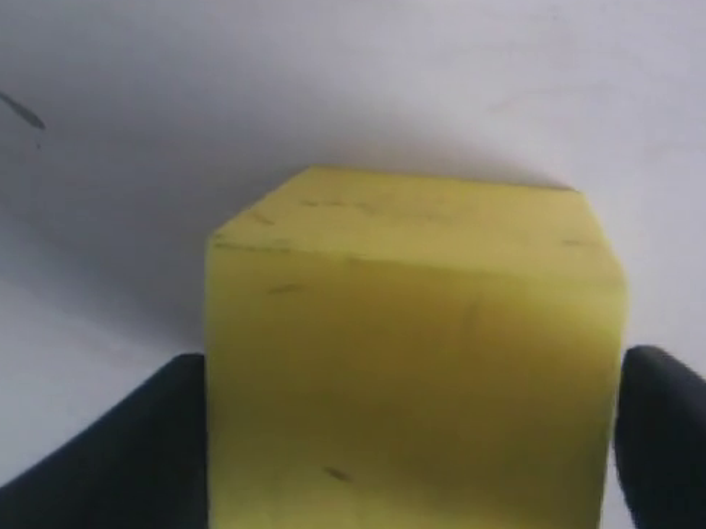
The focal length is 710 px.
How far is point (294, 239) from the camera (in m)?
0.107
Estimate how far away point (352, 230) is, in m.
0.114
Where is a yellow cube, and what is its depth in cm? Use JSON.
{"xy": [414, 333], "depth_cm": 10.2}
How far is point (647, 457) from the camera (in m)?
0.099
